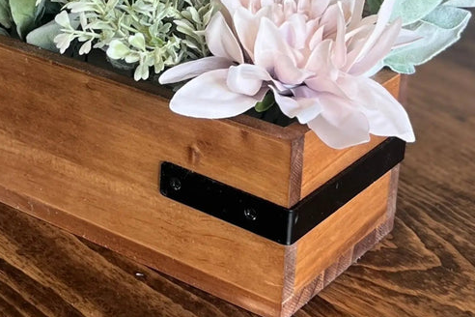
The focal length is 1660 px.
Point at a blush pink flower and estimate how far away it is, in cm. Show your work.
Pixel: (294, 51)
Opposite edges: (209, 21), (407, 116)
Size in pixels = √((407 - 209)² + (116 - 21)²) = 220 px
Physical size ≈ 9.9 cm
Depth = focal length × physical size / size in pixels = 1660 × 9.9 / 220 = 74.7 cm
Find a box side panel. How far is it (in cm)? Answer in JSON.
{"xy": [39, 99], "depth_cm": 84.0}
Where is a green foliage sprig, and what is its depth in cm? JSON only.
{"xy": [113, 6], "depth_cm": 78.6}
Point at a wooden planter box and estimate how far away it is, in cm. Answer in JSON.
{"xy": [84, 147], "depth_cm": 82.9}
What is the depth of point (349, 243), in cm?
82.9
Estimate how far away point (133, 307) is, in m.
0.799
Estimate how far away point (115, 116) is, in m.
0.809
